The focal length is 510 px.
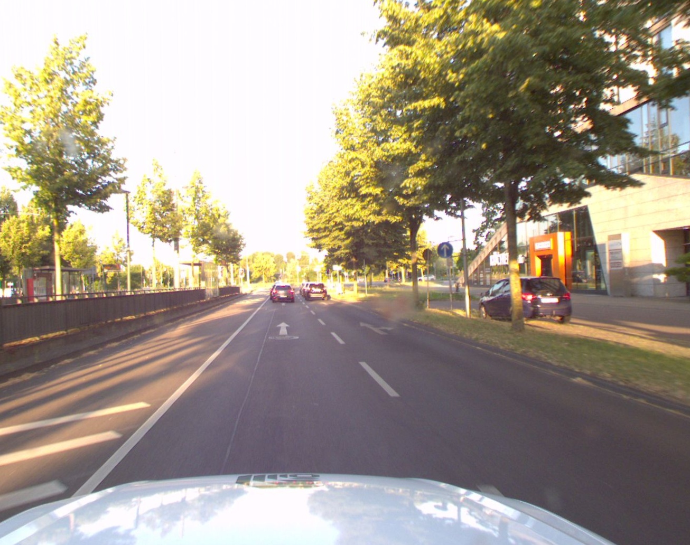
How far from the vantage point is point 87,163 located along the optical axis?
503 inches

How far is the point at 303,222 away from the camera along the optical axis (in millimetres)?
40859

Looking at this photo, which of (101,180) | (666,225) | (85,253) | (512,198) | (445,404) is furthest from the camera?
(85,253)

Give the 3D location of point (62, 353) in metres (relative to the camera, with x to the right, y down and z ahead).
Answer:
(-6.00, 1.69, 10.03)

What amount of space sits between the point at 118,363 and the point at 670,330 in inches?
569

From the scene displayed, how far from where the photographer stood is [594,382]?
8.04 m

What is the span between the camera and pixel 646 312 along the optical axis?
21170 mm

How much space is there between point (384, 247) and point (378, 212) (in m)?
19.6

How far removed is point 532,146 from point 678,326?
8366mm

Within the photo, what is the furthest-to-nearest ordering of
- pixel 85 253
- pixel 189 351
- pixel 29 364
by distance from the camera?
pixel 85 253
pixel 189 351
pixel 29 364

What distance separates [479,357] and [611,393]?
361 cm

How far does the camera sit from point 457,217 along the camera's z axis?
23.3m

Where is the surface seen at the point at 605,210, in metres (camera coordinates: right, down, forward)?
(14.81, -3.56, 32.66)

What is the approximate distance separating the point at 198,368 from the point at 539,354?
6248mm

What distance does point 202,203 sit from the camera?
31.7 meters

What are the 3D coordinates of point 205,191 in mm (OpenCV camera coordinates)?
(-9259, -5199, 32345)

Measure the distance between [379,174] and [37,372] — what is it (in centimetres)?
1566

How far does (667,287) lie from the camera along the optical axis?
28.8m

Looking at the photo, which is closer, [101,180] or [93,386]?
[93,386]

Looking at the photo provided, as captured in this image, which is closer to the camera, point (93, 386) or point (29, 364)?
point (93, 386)

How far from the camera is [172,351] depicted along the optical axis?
11.3 meters

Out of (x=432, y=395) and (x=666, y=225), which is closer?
(x=432, y=395)

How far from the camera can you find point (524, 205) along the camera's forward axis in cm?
1636
